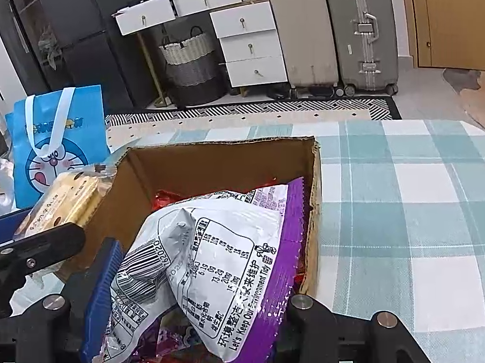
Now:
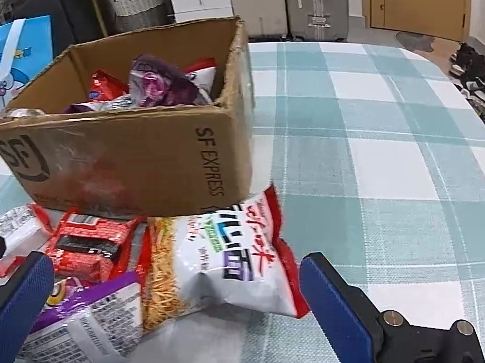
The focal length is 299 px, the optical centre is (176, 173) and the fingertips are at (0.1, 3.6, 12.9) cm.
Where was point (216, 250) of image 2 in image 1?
out of view
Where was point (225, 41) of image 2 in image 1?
[297, 164]
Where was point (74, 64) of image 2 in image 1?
[135, 172]
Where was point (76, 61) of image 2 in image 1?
[138, 170]
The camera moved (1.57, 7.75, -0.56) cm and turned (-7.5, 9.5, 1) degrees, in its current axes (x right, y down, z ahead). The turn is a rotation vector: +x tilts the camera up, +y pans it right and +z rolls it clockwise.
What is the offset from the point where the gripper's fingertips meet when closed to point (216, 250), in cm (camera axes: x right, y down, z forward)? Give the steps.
In image 1: out of view, so can't triangulate
Depth by eye ≈ 14.0 cm
Right of the camera ≈ 1.9 cm
Down from the camera ≈ 3.8 cm
Offset = (right, down, depth) - fingertips = (1.9, 3.8, 14.0) - (0.1, 3.6, 12.9) = (1.8, 0.2, 1.1) cm
Between the fingers? maybe
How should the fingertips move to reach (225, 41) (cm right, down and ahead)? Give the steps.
In image 1: (297, 164)
Lens distortion: too large to triangulate
Depth by eye ≈ 25.3 cm
Right of the camera ≈ 4.5 cm
Down from the camera ≈ -12.1 cm
Offset = (right, down, depth) - fingertips = (4.5, -12.1, 25.3) - (0.1, 3.6, 12.9) = (4.4, -15.7, 12.4) cm
Between the fingers? no
